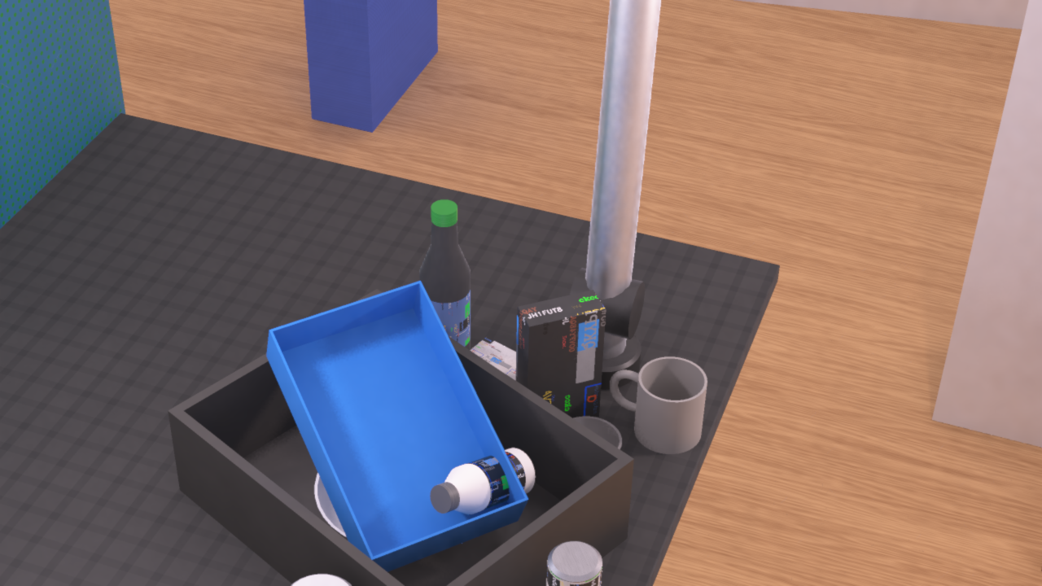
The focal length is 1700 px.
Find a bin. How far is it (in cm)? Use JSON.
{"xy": [389, 422], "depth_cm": 181.1}
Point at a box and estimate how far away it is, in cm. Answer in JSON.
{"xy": [562, 352], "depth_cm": 190.9}
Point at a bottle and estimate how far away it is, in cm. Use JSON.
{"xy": [448, 273], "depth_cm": 195.5}
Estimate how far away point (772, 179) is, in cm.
402.0
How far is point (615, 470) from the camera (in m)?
1.756
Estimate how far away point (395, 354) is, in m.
1.852
